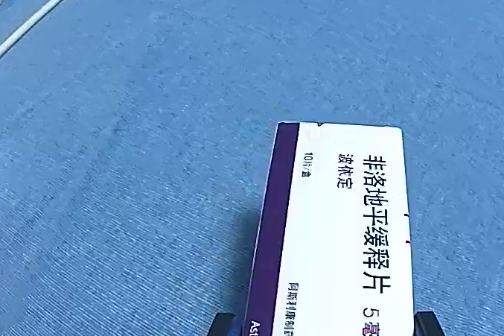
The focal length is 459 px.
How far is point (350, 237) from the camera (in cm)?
13.3
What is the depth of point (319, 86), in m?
0.273
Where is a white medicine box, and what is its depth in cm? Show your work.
Position in the image: (337, 292)
Edge pixels: (246, 307), (414, 315)
Span in the image = √((414 − 246)² + (315 − 307)²) = 168 px
Actual span ≈ 4.5 cm
Depth = focal length × actual span ÷ span in the image = 459 × 4.5 ÷ 168 = 12.3 cm
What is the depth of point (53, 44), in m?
0.327
